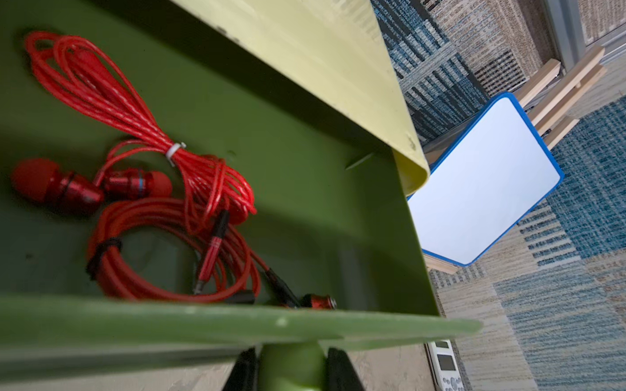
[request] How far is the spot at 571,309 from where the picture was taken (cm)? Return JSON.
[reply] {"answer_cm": 53.6}
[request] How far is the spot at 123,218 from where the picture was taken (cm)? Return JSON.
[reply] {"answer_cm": 9.9}
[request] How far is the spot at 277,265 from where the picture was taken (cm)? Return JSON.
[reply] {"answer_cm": 14.0}
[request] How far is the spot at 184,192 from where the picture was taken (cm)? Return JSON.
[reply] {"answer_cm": 12.2}
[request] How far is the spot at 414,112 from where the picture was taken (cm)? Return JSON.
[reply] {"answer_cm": 62.0}
